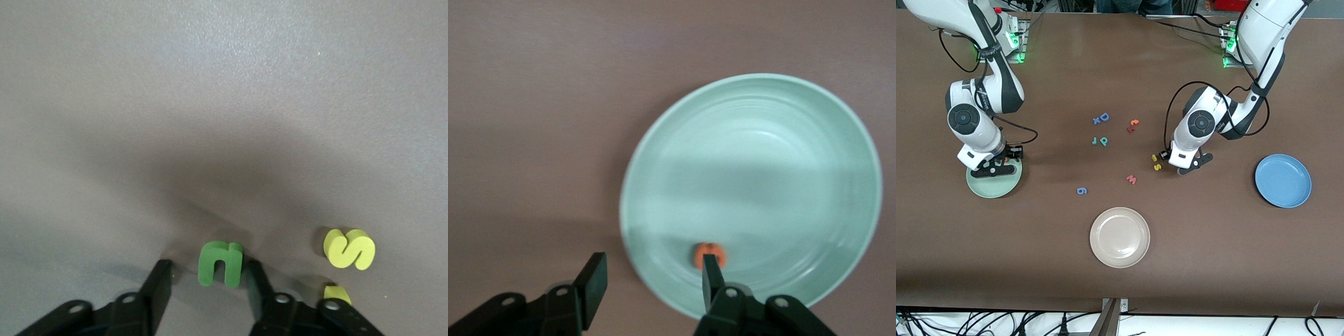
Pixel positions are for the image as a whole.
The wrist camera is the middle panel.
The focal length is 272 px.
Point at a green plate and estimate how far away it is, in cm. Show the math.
Pixel: (763, 168)
Opposite edges: (619, 208), (881, 178)
Span in the image = sqrt((881 - 619)**2 + (208 - 178)**2) = 264 px
Actual span ~ 19.7 cm
Depth = focal length * actual span / span in the image = 272 * 19.7 / 264 = 20.3 cm
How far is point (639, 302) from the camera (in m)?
0.242
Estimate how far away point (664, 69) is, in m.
0.203
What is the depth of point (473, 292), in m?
0.230
